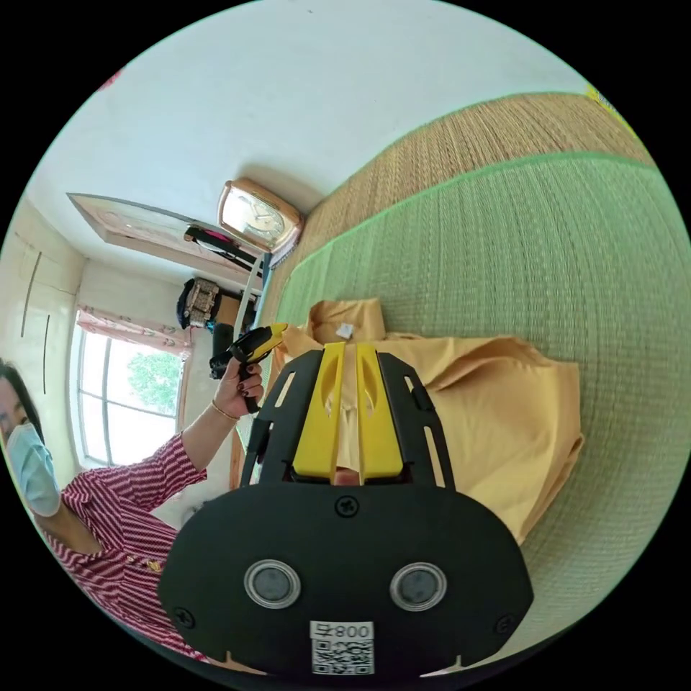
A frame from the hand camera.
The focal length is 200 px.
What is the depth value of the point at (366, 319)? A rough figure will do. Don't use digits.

Thirty-six centimetres

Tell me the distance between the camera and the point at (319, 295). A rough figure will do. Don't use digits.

Fifty-five centimetres

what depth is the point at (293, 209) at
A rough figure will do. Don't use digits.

Seventy-six centimetres

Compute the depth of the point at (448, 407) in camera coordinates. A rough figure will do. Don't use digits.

Twenty-one centimetres

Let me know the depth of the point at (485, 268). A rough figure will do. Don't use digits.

Twenty-one centimetres

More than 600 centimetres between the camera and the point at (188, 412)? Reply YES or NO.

NO

